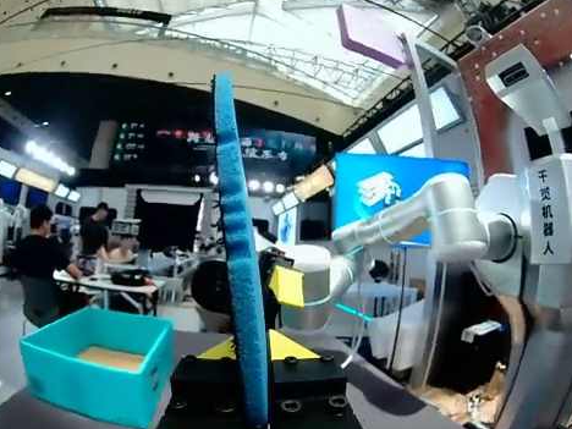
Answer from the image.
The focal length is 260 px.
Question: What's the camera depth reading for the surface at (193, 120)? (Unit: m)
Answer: 5.93

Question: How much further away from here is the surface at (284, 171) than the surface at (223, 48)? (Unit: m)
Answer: 1.93

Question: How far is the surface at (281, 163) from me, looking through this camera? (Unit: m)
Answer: 6.71

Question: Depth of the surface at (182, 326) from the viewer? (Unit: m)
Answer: 2.14

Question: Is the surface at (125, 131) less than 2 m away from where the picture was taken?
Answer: no

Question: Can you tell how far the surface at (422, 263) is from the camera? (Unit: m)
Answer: 3.07

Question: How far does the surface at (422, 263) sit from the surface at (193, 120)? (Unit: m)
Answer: 5.84

